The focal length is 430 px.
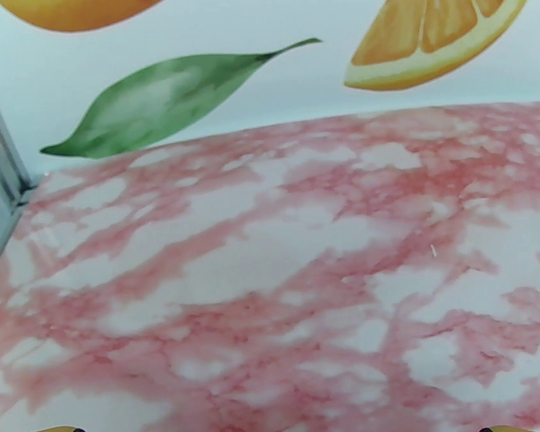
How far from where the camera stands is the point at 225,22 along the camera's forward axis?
36.9cm

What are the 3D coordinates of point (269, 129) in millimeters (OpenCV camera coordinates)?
(-1, -80, 397)

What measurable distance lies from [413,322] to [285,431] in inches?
3.42

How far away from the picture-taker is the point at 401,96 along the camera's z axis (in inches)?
16.32

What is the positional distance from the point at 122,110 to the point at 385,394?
0.36 m

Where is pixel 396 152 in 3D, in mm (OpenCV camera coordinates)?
(101, -52, 338)

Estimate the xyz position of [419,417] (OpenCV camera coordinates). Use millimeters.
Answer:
(68, 90, 171)

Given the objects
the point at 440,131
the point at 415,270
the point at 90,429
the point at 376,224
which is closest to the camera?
the point at 90,429

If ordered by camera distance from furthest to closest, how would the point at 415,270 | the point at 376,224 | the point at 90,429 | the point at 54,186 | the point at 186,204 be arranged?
the point at 54,186, the point at 186,204, the point at 376,224, the point at 415,270, the point at 90,429

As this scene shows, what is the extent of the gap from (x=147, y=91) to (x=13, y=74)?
0.505ft

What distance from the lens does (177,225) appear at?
0.31m

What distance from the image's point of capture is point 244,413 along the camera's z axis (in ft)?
0.62

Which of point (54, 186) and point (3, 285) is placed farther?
point (54, 186)

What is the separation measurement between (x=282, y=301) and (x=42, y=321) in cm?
16.0

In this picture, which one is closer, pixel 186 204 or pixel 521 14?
pixel 186 204

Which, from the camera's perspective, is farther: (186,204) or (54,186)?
(54,186)

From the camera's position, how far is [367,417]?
17.7 cm

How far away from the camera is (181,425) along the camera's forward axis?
186 mm

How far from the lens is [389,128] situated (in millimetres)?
369

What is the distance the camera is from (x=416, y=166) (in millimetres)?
320

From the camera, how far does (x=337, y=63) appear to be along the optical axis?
15.69 inches

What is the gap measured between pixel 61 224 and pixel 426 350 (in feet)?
0.97

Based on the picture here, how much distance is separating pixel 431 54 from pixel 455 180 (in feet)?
0.55
